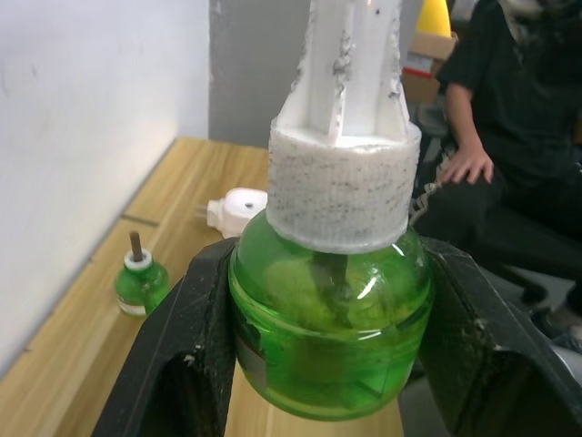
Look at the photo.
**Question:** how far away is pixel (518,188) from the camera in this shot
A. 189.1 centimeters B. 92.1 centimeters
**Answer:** B

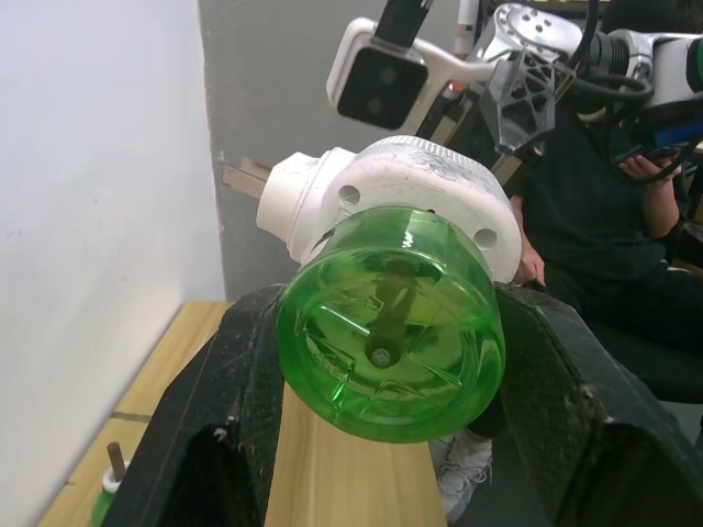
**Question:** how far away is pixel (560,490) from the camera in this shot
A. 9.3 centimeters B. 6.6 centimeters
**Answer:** B

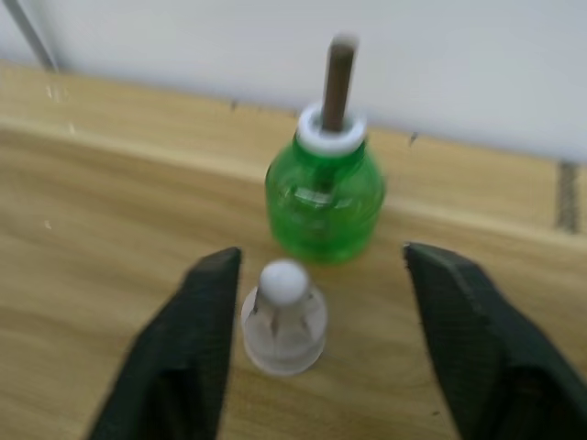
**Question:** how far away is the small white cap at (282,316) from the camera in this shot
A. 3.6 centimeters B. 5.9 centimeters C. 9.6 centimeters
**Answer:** C

